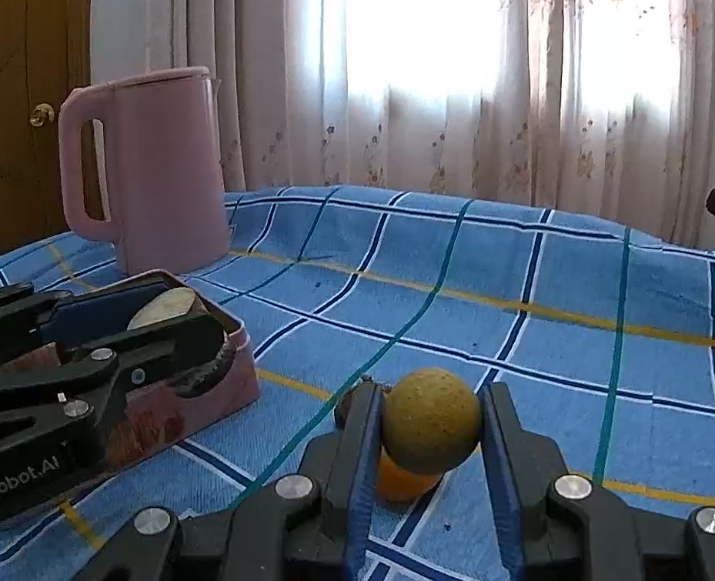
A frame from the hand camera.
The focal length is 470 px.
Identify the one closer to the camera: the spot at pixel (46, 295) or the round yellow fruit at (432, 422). The round yellow fruit at (432, 422).
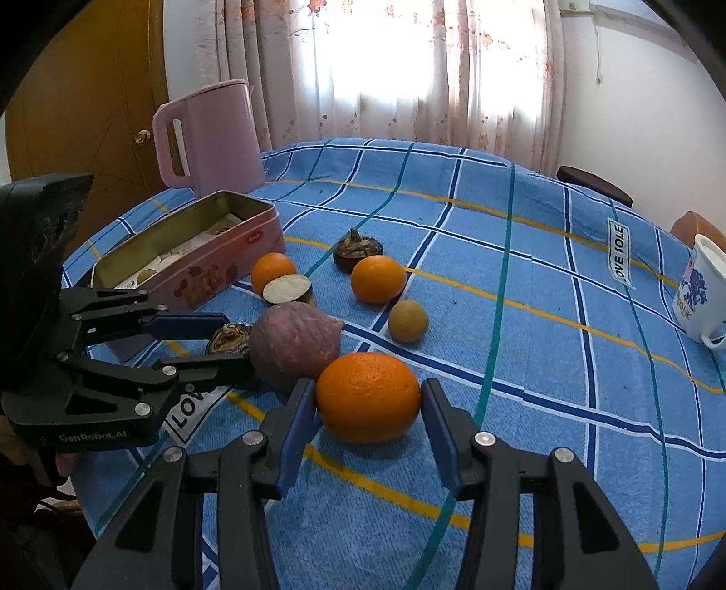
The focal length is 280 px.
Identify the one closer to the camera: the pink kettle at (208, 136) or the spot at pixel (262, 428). The spot at pixel (262, 428).
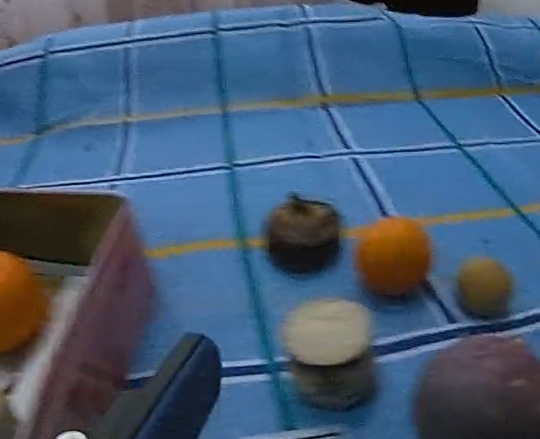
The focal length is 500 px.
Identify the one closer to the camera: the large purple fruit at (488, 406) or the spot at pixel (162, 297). The large purple fruit at (488, 406).
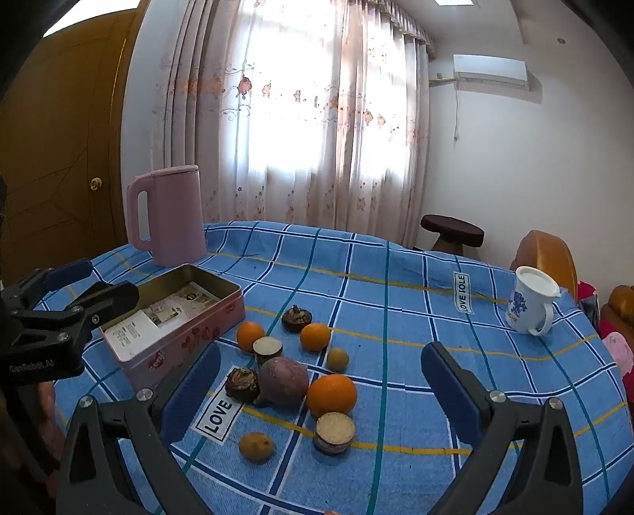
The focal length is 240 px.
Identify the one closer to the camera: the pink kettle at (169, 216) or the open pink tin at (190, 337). The open pink tin.
